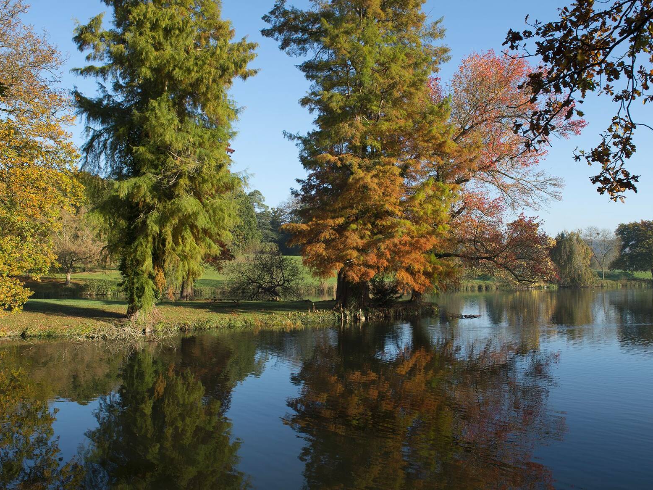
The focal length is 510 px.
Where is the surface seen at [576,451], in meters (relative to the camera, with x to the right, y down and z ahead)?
(3.53, 2.92, 7.23)

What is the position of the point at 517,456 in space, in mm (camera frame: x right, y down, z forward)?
(2613, 2900, 7011)

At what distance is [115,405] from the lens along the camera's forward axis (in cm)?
936

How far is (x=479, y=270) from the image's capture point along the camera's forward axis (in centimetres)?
2619

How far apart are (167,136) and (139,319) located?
6.43 m

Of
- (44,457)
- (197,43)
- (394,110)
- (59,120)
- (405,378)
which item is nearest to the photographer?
(44,457)

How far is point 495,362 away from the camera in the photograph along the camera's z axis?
13.6 m

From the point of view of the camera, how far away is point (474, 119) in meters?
24.1

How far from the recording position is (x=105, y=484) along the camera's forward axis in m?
6.08

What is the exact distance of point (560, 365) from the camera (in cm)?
1320

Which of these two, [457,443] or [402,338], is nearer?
[457,443]

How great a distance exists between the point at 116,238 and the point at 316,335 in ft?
25.4

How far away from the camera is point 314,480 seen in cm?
623

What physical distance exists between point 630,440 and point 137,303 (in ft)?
48.6

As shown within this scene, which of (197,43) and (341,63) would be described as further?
(341,63)

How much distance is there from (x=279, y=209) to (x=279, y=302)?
43867mm

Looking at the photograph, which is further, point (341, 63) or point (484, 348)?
point (341, 63)

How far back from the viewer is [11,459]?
6753 millimetres

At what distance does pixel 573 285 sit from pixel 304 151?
4073 centimetres

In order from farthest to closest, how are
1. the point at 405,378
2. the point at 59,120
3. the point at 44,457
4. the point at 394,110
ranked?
the point at 394,110 → the point at 59,120 → the point at 405,378 → the point at 44,457

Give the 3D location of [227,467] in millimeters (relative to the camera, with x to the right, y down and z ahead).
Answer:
(-1313, 2938, 6701)

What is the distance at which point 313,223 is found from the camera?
20807 mm

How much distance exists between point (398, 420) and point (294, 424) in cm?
174
